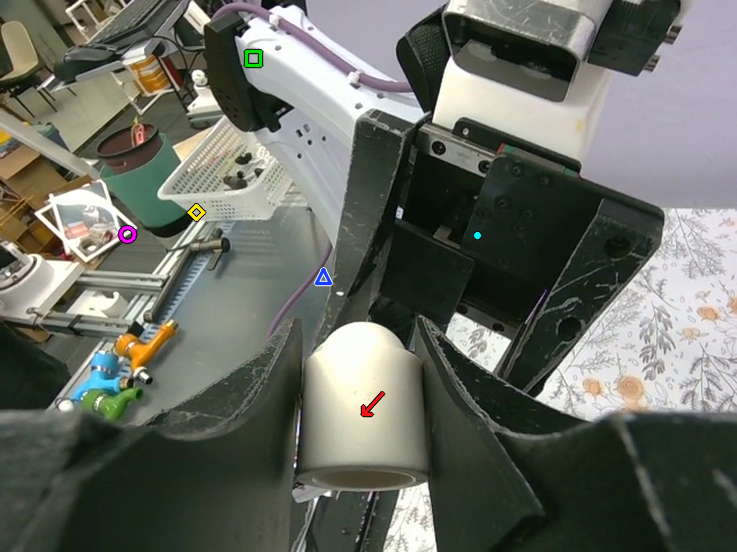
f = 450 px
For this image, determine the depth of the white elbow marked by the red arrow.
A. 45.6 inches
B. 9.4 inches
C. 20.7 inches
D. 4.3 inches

D.

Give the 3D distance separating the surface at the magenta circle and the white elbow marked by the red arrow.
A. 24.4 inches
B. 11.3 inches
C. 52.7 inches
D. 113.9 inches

D.

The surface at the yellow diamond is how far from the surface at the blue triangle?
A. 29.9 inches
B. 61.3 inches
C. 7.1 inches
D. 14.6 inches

D.

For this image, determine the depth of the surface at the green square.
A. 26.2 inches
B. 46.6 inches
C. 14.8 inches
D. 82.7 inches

C.

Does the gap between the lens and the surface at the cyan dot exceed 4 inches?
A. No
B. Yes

B.

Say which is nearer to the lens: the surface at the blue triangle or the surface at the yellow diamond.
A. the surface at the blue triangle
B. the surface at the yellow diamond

A.

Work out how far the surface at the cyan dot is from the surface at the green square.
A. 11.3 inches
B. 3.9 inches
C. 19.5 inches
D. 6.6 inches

A.

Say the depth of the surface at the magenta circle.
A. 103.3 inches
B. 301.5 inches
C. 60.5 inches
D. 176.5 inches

A.

